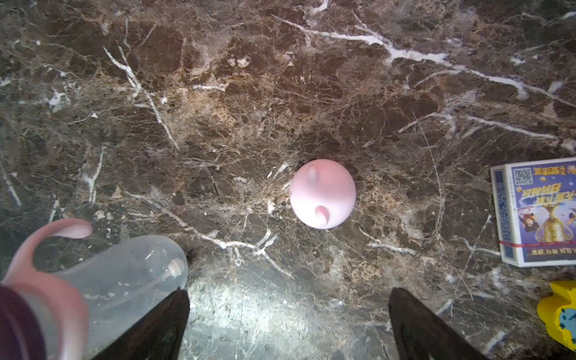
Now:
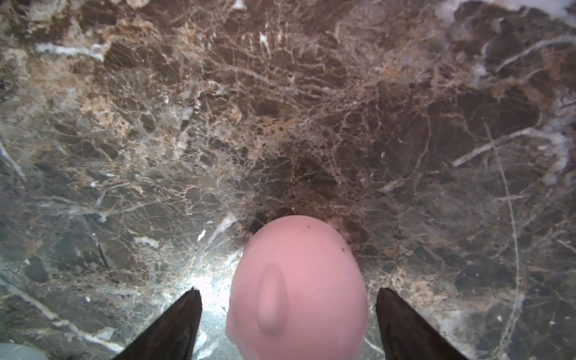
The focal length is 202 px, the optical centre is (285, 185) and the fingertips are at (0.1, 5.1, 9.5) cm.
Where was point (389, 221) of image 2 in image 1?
[368, 162]
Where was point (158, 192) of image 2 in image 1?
[248, 153]
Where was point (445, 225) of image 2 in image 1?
[398, 162]
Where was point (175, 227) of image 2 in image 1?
[255, 171]
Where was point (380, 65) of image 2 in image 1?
[358, 87]
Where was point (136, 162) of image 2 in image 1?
[237, 138]
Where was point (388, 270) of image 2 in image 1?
[370, 188]
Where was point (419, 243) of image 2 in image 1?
[385, 173]
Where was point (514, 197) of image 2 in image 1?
[431, 146]
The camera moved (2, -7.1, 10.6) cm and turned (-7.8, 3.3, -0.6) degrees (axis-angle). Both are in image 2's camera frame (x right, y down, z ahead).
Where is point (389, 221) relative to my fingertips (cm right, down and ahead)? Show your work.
In image 1: (368, 162)
Lens distortion: small
With the camera's turn undone = (368, 162) rotated by (7.8, -3.3, 0.6) degrees = (357, 135)
Disparity in y = 135 − 221 = -86 px
Pixels from centre = 135 − 185 = -50 px
Depth = (focal length × move down − pixels from centre × move ahead) ÷ disparity = (202 × (-7.1) − (-50) × 10.6) ÷ (-86) = (-1434.2 − (-530)) ÷ (-86) = -904.2 ÷ (-86) = 10.5 cm
Right of the camera = (x − centre x) × depth ÷ focal length = (389 − 285) × 10.5 ÷ 202 = 5.4 cm
Down from the camera = (y − centre y) × depth ÷ focal length = (221 − 185) × 10.5 ÷ 202 = 1.9 cm
Offset = (right, down, depth) − fingertips = (5.4, 1.9, 10.5) − (0.1, 5.1, 9.5) = (5.3, -3.2, 1.0) cm
Between the fingers? no
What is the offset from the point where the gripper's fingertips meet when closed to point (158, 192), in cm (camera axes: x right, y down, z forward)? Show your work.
In image 1: (248, 153)
Lens distortion: small
With the camera's turn undone = (248, 153) rotated by (7.8, -3.3, 0.6) degrees = (235, 123)
Disparity in x = 235 − 158 = 77 px
Pixels from centre = 235 − 285 = -50 px
Depth = (focal length × move right − pixels from centre × move ahead) ÷ disparity = (202 × 2 − (-50) × 10.6) ÷ 77 = (404 − (-530)) ÷ 77 = 934 ÷ 77 = 12.1 cm
Right of the camera = (x − centre x) × depth ÷ focal length = (158 − 285) × 12.1 ÷ 202 = -7.6 cm
Down from the camera = (y − centre y) × depth ÷ focal length = (192 − 185) × 12.1 ÷ 202 = 0.4 cm
Offset = (right, down, depth) − fingertips = (-7.6, 0.4, 12.1) − (0.1, 5.1, 9.5) = (-7.7, -4.7, 2.6) cm
Between the fingers? no
